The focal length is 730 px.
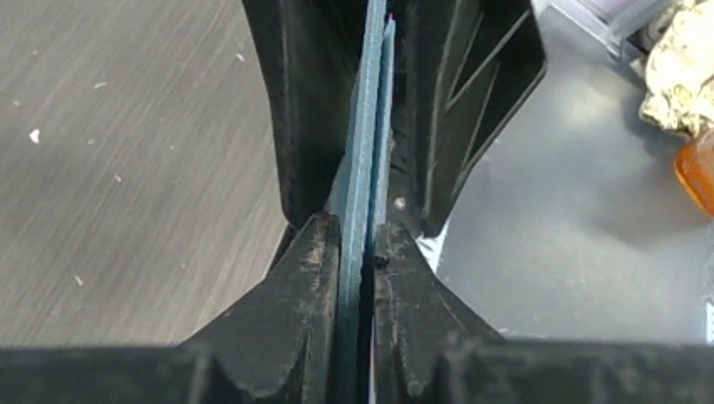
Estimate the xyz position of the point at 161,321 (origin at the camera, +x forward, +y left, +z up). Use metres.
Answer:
(0.497, 0.131, -0.079)

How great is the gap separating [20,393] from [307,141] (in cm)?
19.4

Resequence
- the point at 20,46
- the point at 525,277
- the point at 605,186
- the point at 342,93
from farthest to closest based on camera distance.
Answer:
1. the point at 605,186
2. the point at 525,277
3. the point at 20,46
4. the point at 342,93

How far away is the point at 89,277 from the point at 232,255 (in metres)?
0.102

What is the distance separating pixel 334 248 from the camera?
0.390 feet

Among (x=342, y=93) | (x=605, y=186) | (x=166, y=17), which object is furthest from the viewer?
(x=605, y=186)

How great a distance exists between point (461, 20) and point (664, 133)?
773mm

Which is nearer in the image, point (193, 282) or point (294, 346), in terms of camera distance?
point (294, 346)

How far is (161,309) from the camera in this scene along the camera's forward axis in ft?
1.641

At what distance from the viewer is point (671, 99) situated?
0.877 metres

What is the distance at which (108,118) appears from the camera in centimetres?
53.1

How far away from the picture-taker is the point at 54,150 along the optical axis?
502mm

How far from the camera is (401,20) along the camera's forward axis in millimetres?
215

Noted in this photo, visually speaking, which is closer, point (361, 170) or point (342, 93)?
point (361, 170)

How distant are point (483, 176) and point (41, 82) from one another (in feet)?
1.320

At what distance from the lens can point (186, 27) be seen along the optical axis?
59.6cm

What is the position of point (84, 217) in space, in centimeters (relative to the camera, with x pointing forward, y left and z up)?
(49.6, 18.5, -0.9)

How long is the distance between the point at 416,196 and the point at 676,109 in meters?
0.775

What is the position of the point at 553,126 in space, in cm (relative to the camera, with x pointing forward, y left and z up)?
(79.1, -21.7, 8.4)

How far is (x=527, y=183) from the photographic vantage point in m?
0.732

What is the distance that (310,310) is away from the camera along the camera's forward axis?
9.3 cm

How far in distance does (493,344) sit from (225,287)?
50.6cm
